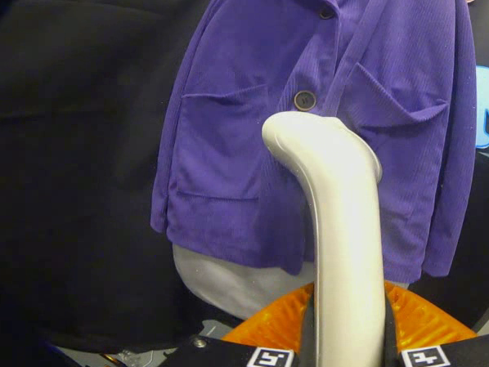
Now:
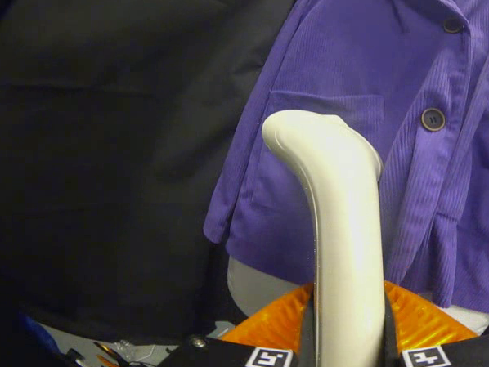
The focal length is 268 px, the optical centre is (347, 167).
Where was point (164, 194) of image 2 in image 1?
[128, 200]
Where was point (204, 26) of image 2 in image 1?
[144, 38]
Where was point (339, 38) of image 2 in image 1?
[232, 41]
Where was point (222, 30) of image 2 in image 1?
[161, 40]
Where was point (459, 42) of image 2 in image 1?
[330, 27]
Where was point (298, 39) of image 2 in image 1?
[201, 47]
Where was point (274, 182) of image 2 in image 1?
[191, 172]
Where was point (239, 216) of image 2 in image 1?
[171, 205]
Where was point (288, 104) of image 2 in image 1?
[195, 104]
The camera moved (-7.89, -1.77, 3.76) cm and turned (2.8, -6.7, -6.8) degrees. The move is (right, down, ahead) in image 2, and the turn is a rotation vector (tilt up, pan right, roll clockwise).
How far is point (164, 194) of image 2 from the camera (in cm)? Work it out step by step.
Match in image 1: (128, 200)
Lens distortion: too large to triangulate
Estimated depth ≈ 66.1 cm
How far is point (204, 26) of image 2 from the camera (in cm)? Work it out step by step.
Match in image 1: (144, 38)
Lens distortion: too large to triangulate
Estimated depth ≈ 60.1 cm
